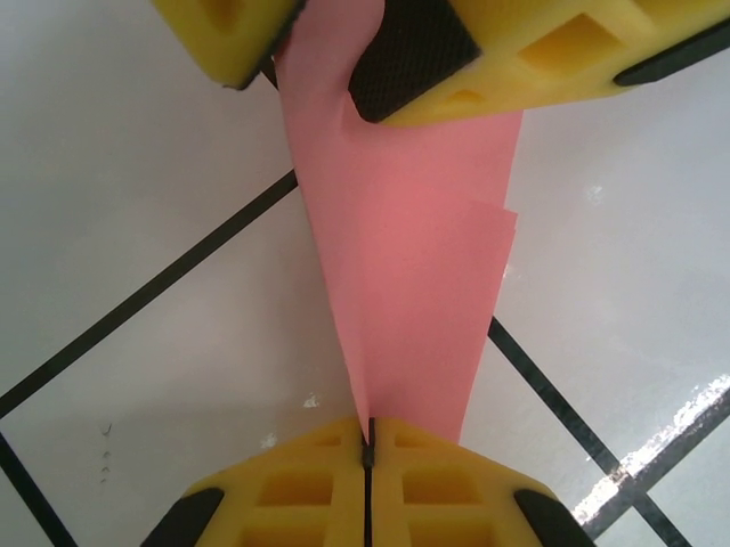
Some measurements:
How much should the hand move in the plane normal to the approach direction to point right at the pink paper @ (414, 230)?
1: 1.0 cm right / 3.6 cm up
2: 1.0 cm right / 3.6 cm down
1
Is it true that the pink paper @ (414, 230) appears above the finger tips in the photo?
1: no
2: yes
2
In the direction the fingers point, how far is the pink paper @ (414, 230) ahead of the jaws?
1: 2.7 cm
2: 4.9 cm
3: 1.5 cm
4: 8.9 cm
1
